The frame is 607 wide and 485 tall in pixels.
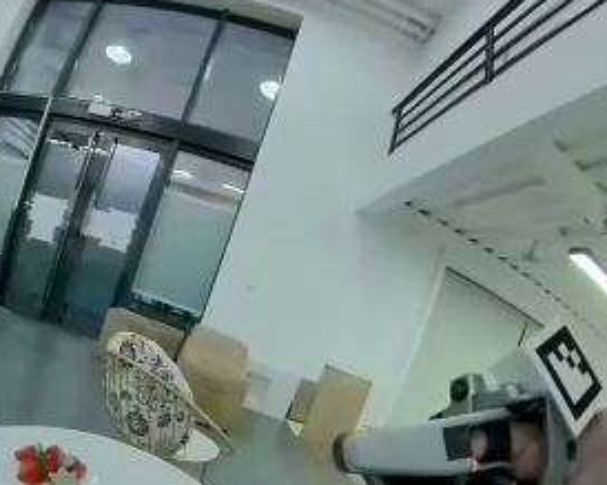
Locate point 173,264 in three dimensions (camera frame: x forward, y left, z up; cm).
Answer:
(357.6, 139.8, -19.7)

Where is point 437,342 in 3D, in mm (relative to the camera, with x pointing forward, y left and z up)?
(4126, -1656, -1091)

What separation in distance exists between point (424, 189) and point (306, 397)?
2.272 metres

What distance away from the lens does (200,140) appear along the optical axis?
3.842 m

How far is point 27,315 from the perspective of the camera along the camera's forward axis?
2.949 m

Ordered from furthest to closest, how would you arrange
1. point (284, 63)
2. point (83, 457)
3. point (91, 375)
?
point (284, 63) → point (91, 375) → point (83, 457)

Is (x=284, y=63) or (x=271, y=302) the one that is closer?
(x=271, y=302)

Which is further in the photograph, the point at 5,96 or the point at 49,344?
the point at 5,96

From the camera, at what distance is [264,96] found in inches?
165.53

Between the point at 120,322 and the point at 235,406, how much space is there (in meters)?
1.349

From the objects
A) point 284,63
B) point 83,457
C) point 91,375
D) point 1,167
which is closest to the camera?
point 83,457

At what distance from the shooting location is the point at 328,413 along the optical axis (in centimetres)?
339.8

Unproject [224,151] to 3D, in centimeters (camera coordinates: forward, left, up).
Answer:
(390.0, 82.9, 105.2)

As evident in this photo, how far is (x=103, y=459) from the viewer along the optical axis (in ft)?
1.100

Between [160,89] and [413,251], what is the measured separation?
11.215 ft

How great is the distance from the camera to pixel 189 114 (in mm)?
3899

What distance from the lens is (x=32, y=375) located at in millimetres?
1800

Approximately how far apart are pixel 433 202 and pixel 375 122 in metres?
1.094

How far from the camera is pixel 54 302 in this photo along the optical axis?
3080mm

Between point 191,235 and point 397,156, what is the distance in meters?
2.222

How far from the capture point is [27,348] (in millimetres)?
2195

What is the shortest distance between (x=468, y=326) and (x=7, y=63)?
677.0 cm

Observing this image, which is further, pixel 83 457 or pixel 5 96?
pixel 5 96
